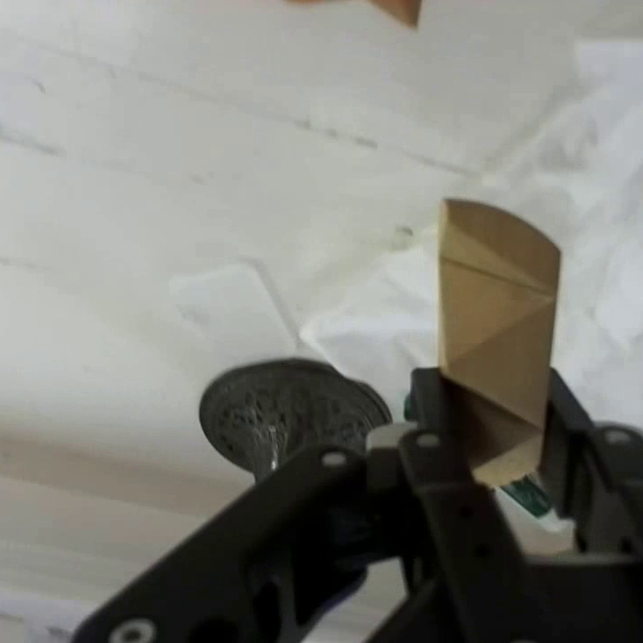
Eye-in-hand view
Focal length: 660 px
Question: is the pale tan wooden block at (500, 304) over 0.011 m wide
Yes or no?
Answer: yes

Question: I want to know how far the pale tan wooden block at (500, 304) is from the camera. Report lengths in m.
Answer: The pale tan wooden block at (500, 304) sits about 0.15 m away.

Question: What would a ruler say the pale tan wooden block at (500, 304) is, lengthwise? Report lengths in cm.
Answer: Estimated 6 cm.

